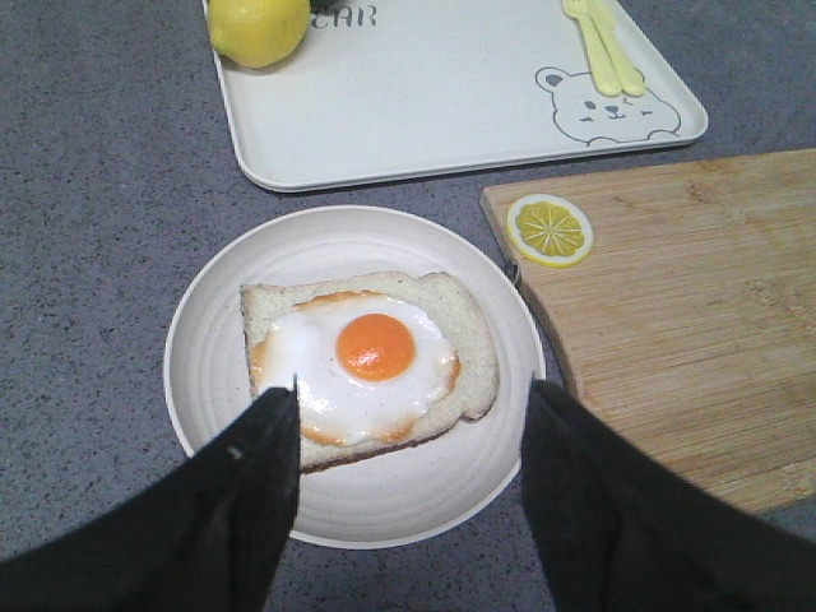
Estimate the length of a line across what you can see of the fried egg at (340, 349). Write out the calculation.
Real size ≈ 8.9 cm
Opposite edges: (295, 306), (414, 421)
Size in the image = √((414 − 295)² + (421 − 306)²) = 165 px
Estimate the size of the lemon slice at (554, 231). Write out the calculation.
Real size ≈ 5.7 cm
Opposite edges: (508, 214), (590, 245)
Size in the image = √((590 − 508)² + (245 − 214)²) = 88 px
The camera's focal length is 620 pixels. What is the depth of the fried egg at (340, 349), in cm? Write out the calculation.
Depth = focal length × real size ÷ size in the image = 620 × 8.9 ÷ 165 = 33.4 cm
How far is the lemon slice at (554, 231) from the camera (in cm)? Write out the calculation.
Depth = focal length × real size ÷ size in the image = 620 × 5.7 ÷ 88 = 40.2 cm
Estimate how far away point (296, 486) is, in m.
0.109
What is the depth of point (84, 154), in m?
0.410
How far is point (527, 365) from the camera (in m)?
0.348
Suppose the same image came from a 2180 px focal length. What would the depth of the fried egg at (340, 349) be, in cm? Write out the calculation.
Depth = focal length × real size ÷ size in the image = 2180 × 8.9 ÷ 165 = 117.6 cm
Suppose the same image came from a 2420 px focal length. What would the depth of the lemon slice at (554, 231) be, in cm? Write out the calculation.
Depth = focal length × real size ÷ size in the image = 2420 × 5.7 ÷ 88 = 156.8 cm
